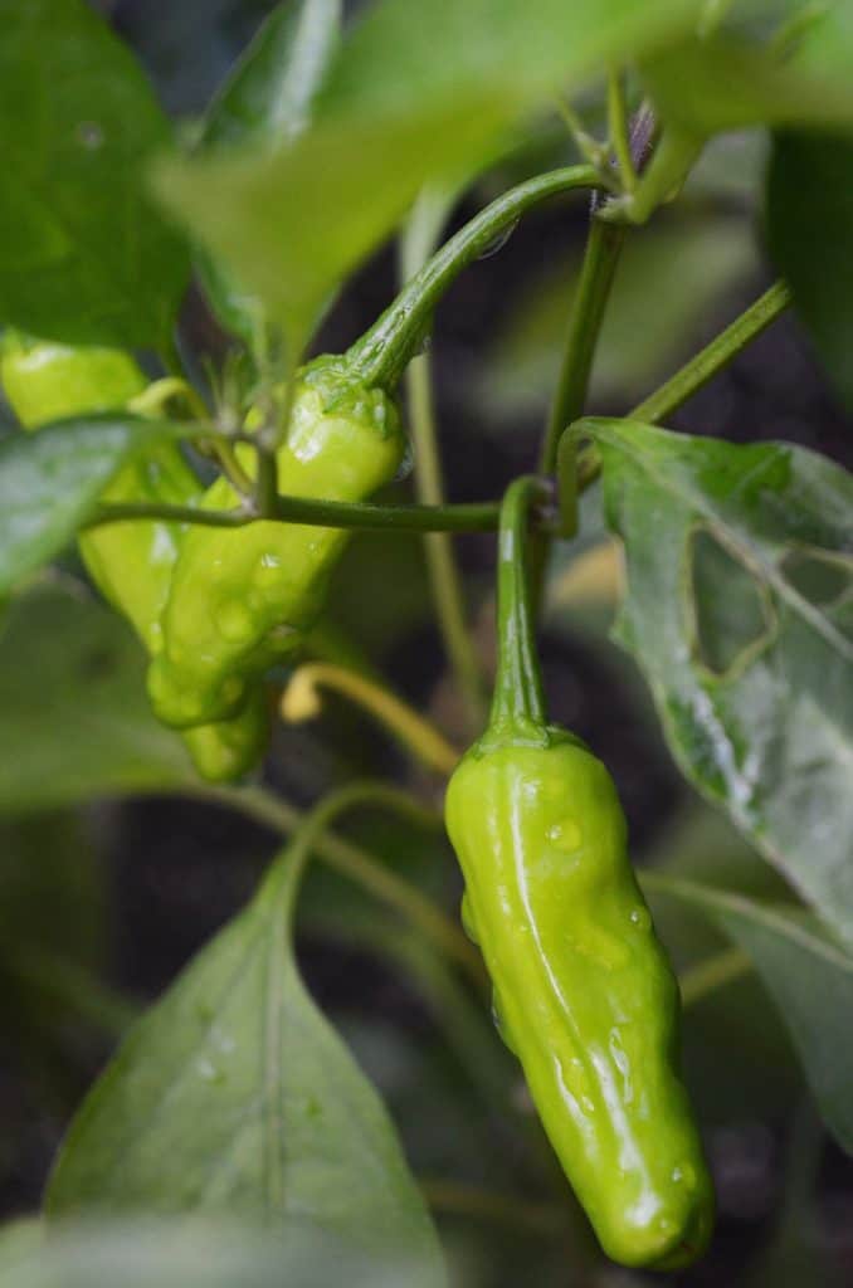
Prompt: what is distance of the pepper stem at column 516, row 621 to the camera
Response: 28.9 centimeters

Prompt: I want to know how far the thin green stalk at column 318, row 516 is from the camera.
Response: 27.4 centimeters

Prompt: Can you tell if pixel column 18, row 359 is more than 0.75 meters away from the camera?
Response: no

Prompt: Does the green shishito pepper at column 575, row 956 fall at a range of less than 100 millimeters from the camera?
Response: no

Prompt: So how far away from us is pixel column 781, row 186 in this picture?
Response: 26.1 centimeters

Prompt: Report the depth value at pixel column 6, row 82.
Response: 25.2 centimeters

